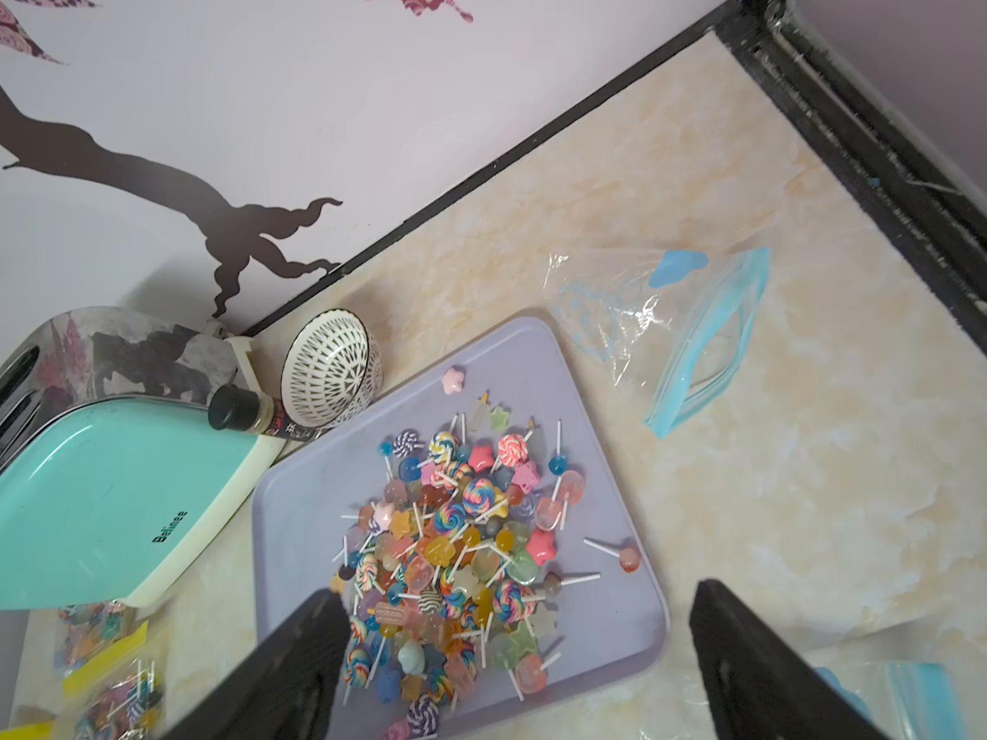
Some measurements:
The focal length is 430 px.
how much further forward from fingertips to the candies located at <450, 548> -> ~7.7 in.
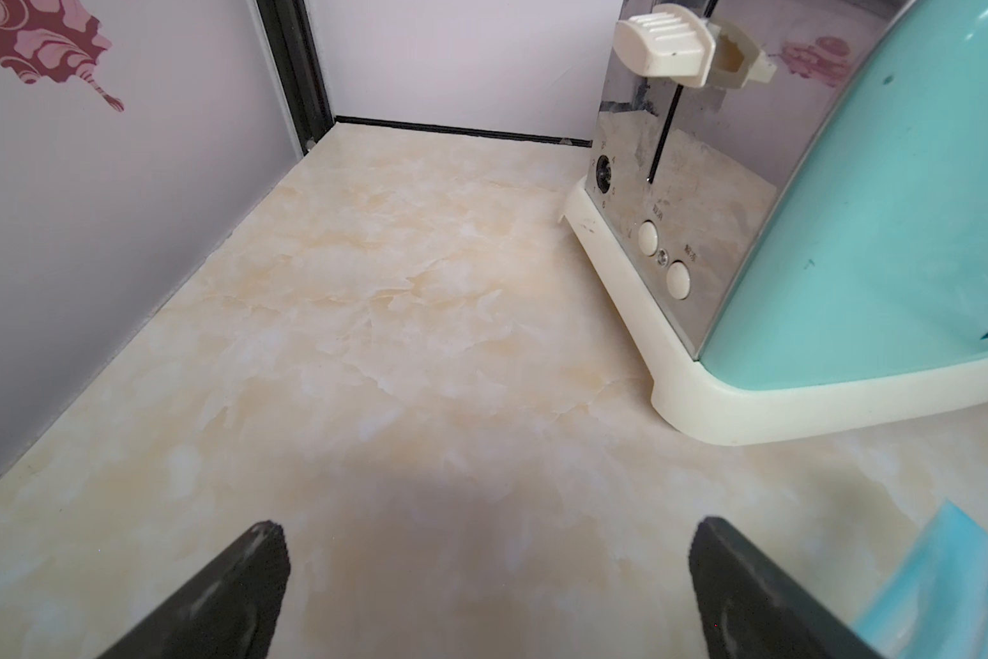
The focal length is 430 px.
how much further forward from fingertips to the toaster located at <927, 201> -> ~2.2 in.
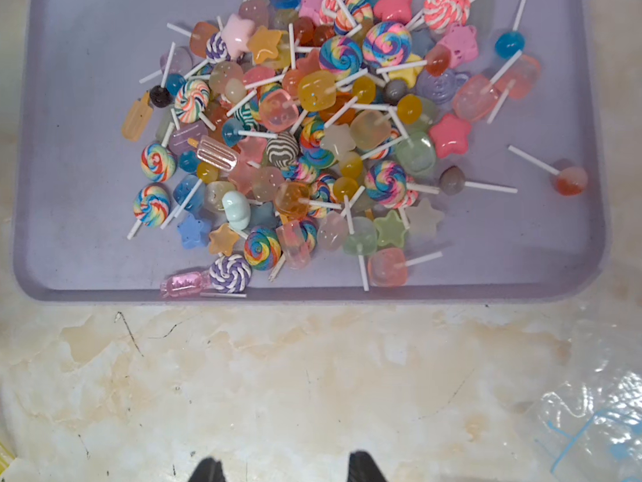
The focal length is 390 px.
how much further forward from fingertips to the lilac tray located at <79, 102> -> ~10.4 in.
